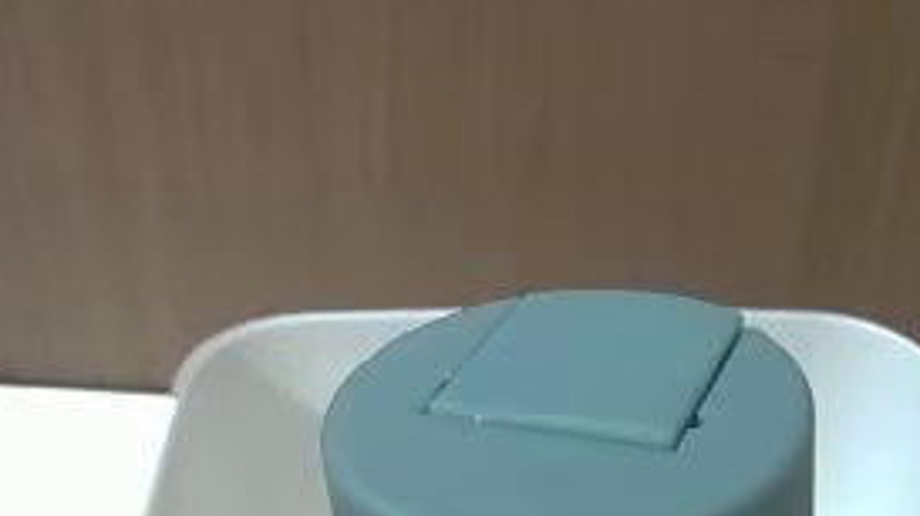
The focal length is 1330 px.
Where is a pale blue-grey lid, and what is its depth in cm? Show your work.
Position in the image: (574, 477)
Opposite edges: (331, 507), (810, 507)
Apparent size = 810 - 331 = 479 px
Real size ≈ 4.2 cm
Depth = focal length * real size / apparent size = 1330 * 4.2 / 479 = 11.7 cm
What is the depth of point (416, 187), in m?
0.463
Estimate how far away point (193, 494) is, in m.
0.321
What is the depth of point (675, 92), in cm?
43.9
